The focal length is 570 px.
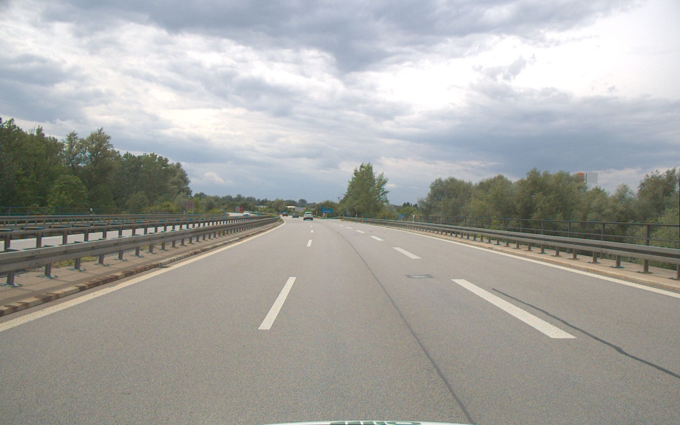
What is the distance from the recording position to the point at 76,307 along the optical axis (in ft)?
30.5

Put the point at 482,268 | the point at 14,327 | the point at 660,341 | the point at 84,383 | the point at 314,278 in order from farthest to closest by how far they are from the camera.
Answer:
the point at 482,268
the point at 314,278
the point at 14,327
the point at 660,341
the point at 84,383

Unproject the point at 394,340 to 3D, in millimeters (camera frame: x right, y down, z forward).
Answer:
(587, 1511, 6908)

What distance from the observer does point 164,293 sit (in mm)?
10857

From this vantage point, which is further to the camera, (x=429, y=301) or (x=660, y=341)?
(x=429, y=301)

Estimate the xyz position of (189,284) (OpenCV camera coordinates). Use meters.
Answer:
(-3.33, 1.53, 12.21)

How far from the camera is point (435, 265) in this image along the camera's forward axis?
16511 mm

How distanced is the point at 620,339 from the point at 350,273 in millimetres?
8048

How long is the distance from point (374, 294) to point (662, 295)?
527cm

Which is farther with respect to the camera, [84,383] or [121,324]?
[121,324]

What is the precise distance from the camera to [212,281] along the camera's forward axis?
1277 centimetres

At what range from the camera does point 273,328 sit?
24.8 ft

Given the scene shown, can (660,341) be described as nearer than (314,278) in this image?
Yes

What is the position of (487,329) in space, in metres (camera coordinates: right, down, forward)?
(1.87, 1.51, 7.54)

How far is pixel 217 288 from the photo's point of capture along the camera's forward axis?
11541 millimetres

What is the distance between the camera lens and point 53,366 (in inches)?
224

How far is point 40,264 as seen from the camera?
10.2 m

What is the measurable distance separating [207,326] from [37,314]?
291cm

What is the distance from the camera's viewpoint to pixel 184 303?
9.72m

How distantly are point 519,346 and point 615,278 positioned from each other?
299 inches

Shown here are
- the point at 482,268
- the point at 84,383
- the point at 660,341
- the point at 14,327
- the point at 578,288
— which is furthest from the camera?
the point at 482,268

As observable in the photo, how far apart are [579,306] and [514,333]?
8.54 ft

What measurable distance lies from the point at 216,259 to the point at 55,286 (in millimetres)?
7786
